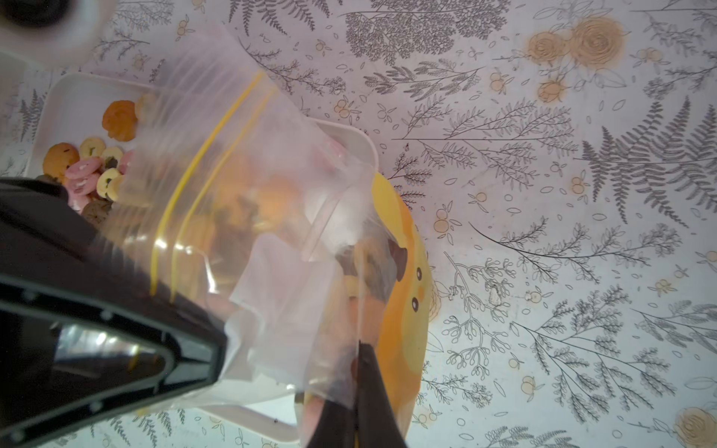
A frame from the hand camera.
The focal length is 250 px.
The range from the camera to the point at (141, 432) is 10 inches.
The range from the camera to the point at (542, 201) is 9 inches.
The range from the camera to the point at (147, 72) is 11 inches.
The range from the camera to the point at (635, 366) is 8 inches.
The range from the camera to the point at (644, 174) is 8 inches.
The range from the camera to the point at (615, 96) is 9 inches.
